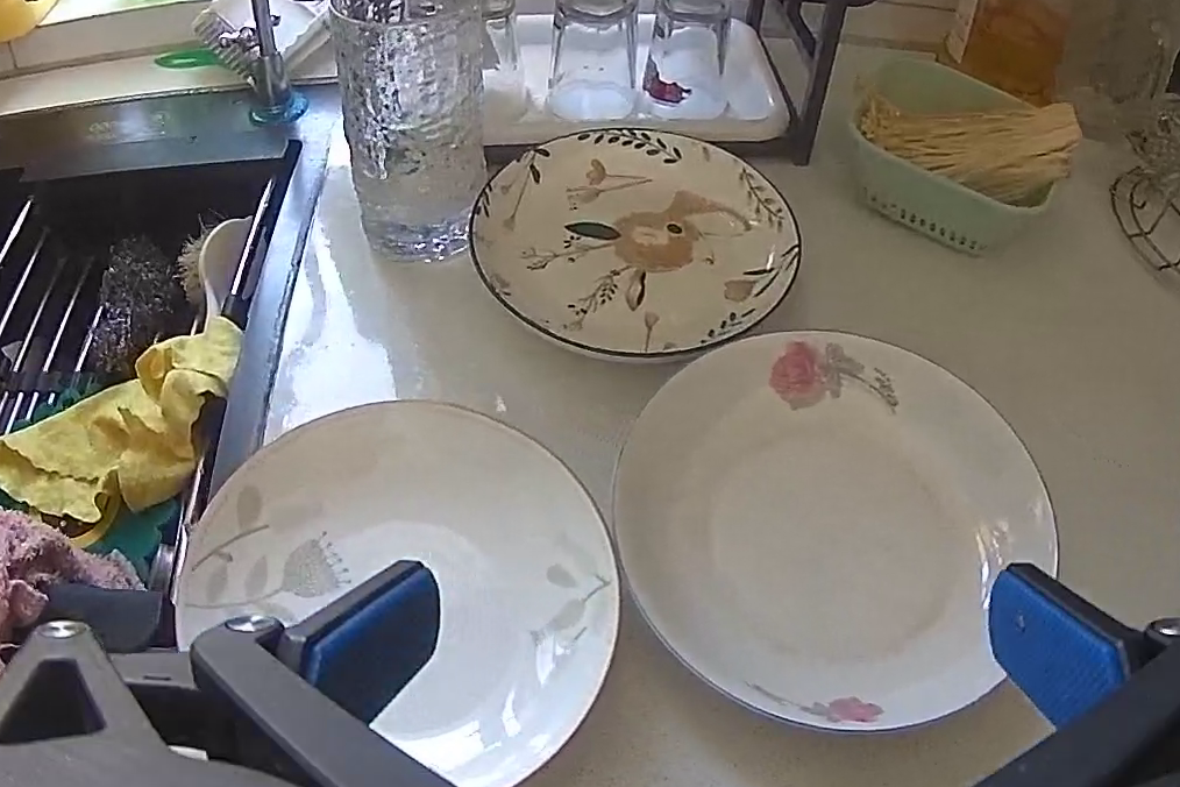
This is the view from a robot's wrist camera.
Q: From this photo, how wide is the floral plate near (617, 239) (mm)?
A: 181
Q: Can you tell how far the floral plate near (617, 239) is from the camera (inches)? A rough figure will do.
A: 20
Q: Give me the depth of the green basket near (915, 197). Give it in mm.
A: 510
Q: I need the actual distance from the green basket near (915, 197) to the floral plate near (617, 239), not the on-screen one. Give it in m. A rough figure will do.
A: 0.18
